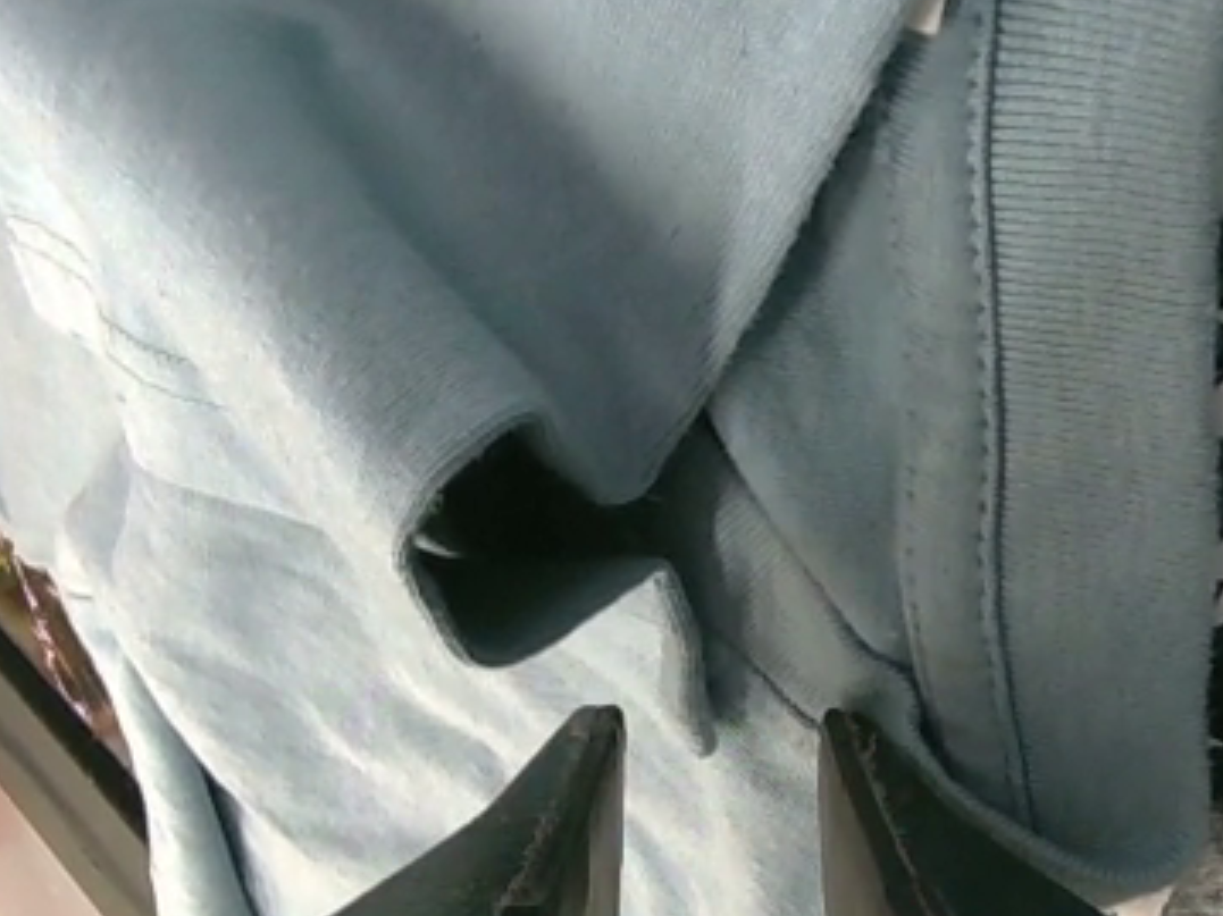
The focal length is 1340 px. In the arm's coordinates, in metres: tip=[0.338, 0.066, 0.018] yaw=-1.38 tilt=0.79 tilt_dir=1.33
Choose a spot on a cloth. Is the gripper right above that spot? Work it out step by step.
Cloth: pixel (284, 127)
Spot straight below the gripper: (762, 707)
Offset right in the picture ≈ -0.044 m
Offset up in the picture ≈ 0.062 m
Picture right, in the arm's axes = (cos(yaw), sin(yaw)) = (cos(-1.38), sin(-1.38)) = (0.190, -0.982)
Picture up, in the arm's axes = (-sin(yaw), cos(yaw)) = (0.982, 0.190)
Move = offset right × picture right + offset up × picture up = -0.044 × (0.190, -0.982) + 0.062 × (0.982, 0.190) = (0.053, 0.055) m
Target = tip + move = (0.338, 0.066) + (0.053, 0.055) = (0.391, 0.121) m
Length of the move = √(0.053² + 0.055²) = 0.076 m
Lined up (within 0.02 m)? 0.076 ≥ 0.02, so no
